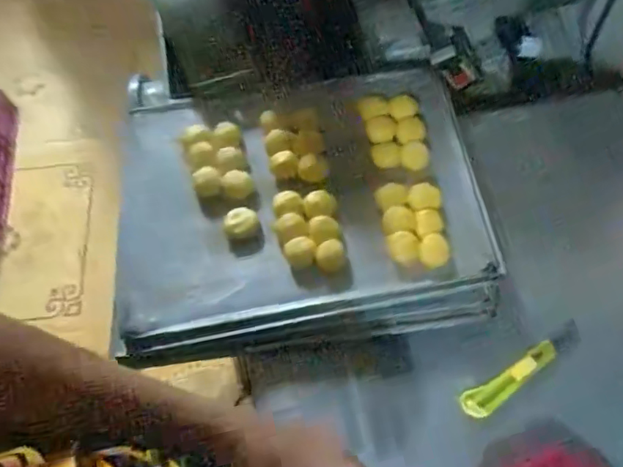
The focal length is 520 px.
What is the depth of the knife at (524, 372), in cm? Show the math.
Edge pixels: (463, 412), (579, 335)
True span parallel to the image plane ≈ 16.9 cm
Span in the image = √((579 - 463)² + (412 - 335)²) = 139 px
Distance = focal length · true span / span in the image = 520 · 16.9 / 139 = 63.2 cm
